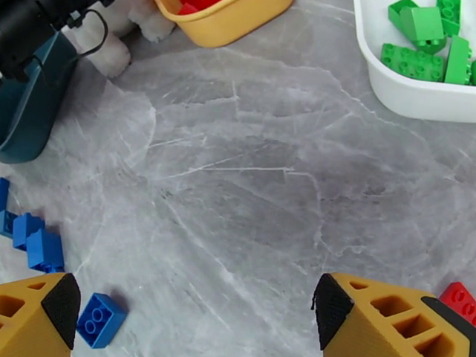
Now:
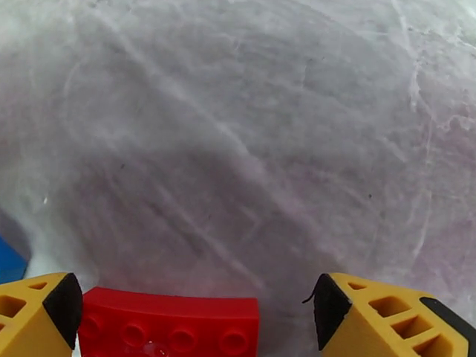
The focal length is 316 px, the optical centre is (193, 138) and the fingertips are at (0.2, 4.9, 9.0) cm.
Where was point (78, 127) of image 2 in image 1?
[157, 256]
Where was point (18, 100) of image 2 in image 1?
[128, 240]
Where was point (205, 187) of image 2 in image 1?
[208, 285]
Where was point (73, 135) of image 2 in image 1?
[155, 260]
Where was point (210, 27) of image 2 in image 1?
[215, 213]
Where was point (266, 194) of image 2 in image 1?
[233, 288]
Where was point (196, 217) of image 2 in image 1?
[203, 296]
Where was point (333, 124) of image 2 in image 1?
[266, 258]
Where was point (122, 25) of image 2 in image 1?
[177, 210]
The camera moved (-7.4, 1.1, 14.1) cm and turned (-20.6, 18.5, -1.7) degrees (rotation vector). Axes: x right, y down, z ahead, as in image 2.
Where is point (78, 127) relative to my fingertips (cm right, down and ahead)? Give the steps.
Match in image 1: (157, 256)
Lens distortion: too large to triangulate
Depth by eye ≈ 12.1 cm
Right of the camera ≈ -4.7 cm
Down from the camera ≈ -0.4 cm
Offset = (right, down, depth) - fingertips = (-4.7, -0.4, 12.1) - (0.2, 4.9, 9.0) = (-4.9, -5.3, 3.1) cm
Between the fingers? no
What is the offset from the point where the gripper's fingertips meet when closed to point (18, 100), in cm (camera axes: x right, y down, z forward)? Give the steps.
Match in image 1: (128, 240)
Lens distortion: too large to triangulate
Depth by eye ≈ 12.8 cm
Right of the camera ≈ -8.2 cm
Down from the camera ≈ -1.7 cm
Offset = (right, down, depth) - fingertips = (-8.2, -1.7, 12.8) - (0.2, 4.9, 9.0) = (-8.4, -6.6, 3.8) cm
Between the fingers? no
